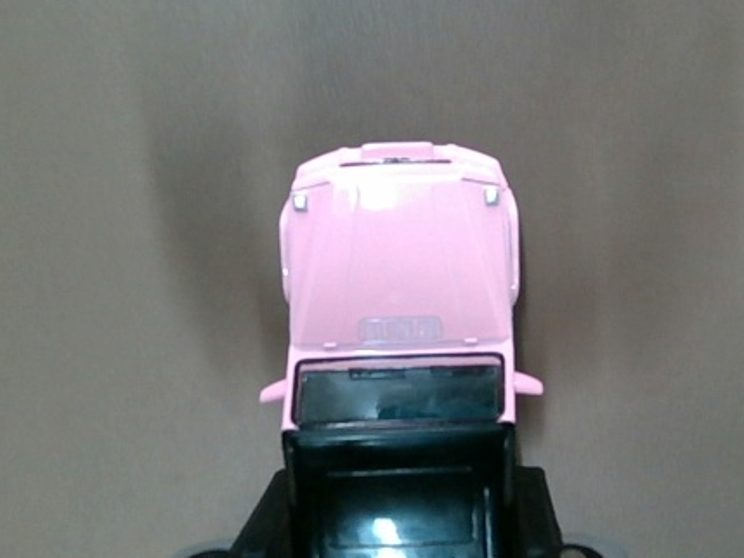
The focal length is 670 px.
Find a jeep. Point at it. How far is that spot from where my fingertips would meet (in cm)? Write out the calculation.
Where the fingertips would meet: pixel (410, 504), depth ~ 16.4 cm
Jeep: pixel (398, 278), depth ~ 13.8 cm
Ahead = object depth - fingertip depth = 13.8 - 16.4 = -2.6 cm
Right of the fingertips ~ -0.1 cm
Down from the fingertips ~ -5.7 cm
Total distance = sqrt(ahead**2 + right**2 + down**2) = sqrt((-2.6)**2 + (-0.1)**2 + (-5.7)**2) = 6.3 cm
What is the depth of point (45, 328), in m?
0.162
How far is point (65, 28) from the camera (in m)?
0.151
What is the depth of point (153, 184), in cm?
15.8
